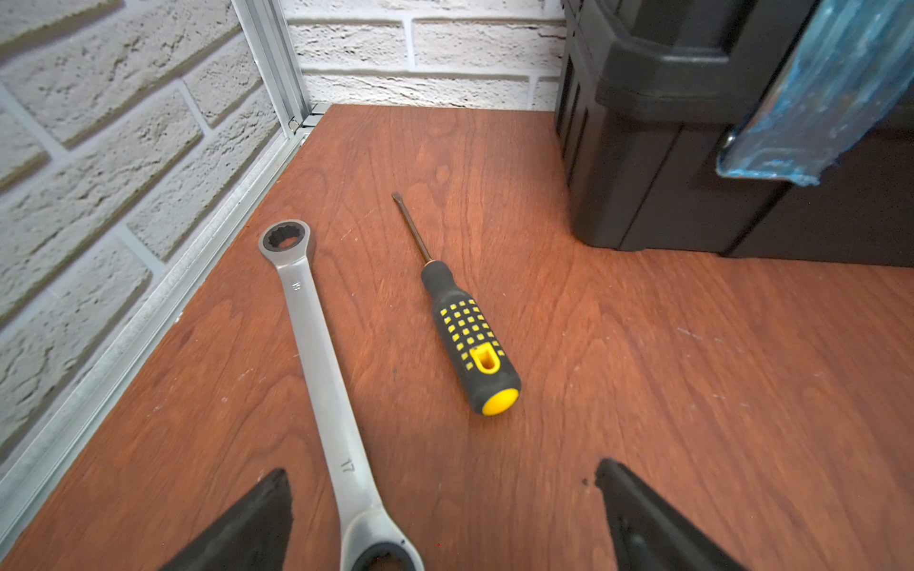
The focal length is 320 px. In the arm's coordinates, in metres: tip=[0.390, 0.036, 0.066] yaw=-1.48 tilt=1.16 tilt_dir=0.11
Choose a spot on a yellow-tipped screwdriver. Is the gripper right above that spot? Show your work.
Yellow-tipped screwdriver: pixel (464, 336)
Going straight down, the gripper lands at: (458, 501)
Error right in the image ≈ 0.006 m
Error up in the image ≈ 0.061 m
Image right, in the arm's axes = (cos(yaw), sin(yaw)) = (cos(-1.48), sin(-1.48)) = (0.091, -0.996)
Image up, in the arm's axes = (-sin(yaw), cos(yaw)) = (0.996, 0.091)
Move = error right * image right + error up * image up = 0.006 * (0.091, -0.996) + 0.061 * (0.996, 0.091) = (0.061, 0.000) m
Target = tip + move = (0.390, 0.036) + (0.061, 0.000) = (0.451, 0.036) m
Length of the move = sqrt(0.061^2 + 0.000^2) = 0.061 m
Lined up (within 0.02 m)? 0.061 >= 0.02, so no
